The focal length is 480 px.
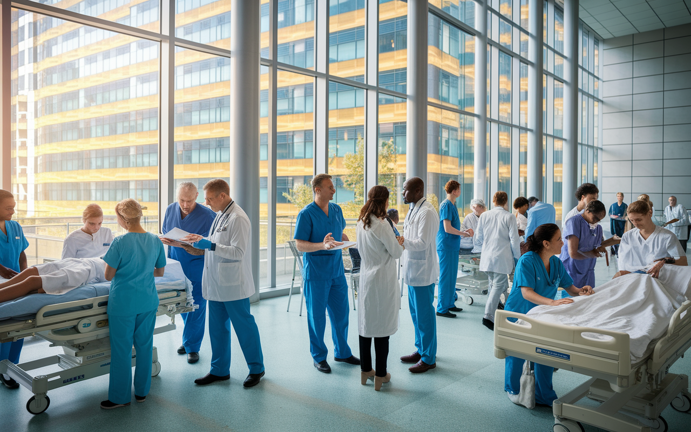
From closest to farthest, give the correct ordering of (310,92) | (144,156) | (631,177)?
(144,156)
(310,92)
(631,177)

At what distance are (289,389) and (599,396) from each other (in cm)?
215

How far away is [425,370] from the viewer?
4051 millimetres

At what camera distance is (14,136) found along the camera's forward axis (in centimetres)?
483

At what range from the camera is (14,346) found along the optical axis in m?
3.66

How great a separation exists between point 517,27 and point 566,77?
3375 mm

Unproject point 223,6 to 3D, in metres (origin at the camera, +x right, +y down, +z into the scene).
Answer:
(-1.65, -2.83, 6.44)

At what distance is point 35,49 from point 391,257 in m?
4.30

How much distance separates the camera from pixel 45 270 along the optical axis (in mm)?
3260

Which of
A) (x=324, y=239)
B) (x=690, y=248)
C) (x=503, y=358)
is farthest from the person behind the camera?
(x=690, y=248)

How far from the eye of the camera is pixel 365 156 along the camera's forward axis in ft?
27.4

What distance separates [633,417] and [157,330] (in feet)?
11.3

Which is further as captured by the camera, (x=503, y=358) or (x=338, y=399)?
(x=338, y=399)

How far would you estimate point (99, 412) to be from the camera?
3229mm

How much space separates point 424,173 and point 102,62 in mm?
5398

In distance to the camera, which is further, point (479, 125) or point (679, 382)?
point (479, 125)

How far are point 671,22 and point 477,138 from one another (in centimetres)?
1110

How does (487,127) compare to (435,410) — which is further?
(487,127)

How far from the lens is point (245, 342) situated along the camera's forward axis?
371 centimetres

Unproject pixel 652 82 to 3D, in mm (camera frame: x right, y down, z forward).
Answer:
(11157, -4837, 17312)

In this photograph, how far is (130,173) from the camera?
577cm

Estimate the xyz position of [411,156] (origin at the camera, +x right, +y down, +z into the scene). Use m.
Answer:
(1.20, -1.07, 8.62)

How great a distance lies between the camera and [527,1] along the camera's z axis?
13000 millimetres
